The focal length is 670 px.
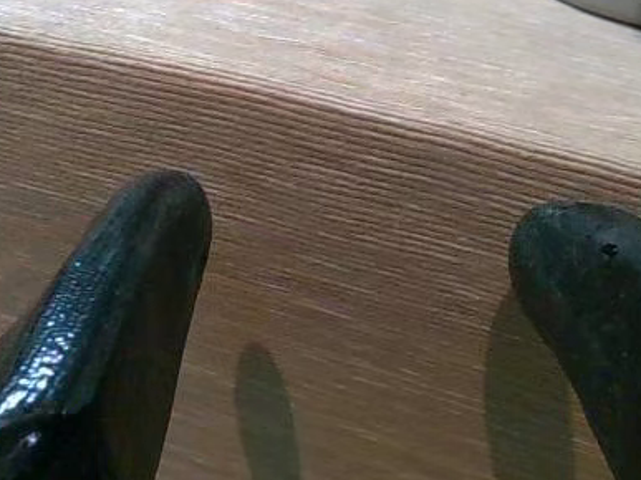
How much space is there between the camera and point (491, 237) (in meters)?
0.123

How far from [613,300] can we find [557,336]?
2.0 cm

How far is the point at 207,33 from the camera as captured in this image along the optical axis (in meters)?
0.143

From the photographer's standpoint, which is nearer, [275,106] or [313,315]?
[275,106]

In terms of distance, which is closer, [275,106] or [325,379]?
[275,106]

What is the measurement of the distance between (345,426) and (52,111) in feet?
0.319

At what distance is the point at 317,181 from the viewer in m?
0.126

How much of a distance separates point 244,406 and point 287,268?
0.158 feet

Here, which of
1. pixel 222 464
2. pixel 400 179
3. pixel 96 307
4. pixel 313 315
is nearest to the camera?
pixel 96 307

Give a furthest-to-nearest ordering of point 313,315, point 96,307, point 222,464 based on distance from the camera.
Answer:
point 222,464
point 313,315
point 96,307

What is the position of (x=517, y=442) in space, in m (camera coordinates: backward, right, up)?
(-0.149, 0.043, -0.044)

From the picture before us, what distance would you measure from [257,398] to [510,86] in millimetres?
94

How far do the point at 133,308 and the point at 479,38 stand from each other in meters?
0.128

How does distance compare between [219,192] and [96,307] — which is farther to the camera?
[219,192]

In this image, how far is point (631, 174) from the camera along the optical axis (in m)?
0.112

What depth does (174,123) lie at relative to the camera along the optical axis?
0.129 m

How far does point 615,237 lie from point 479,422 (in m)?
0.079

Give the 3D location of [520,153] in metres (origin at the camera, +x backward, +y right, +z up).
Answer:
(-0.115, 0.035, 0.015)

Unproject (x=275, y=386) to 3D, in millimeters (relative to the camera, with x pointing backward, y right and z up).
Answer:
(-162, -11, -35)

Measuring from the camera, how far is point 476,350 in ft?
0.452

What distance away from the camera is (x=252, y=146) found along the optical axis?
0.415ft

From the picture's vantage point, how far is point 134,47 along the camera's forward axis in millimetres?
131

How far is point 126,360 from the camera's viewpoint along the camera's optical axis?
0.212 feet
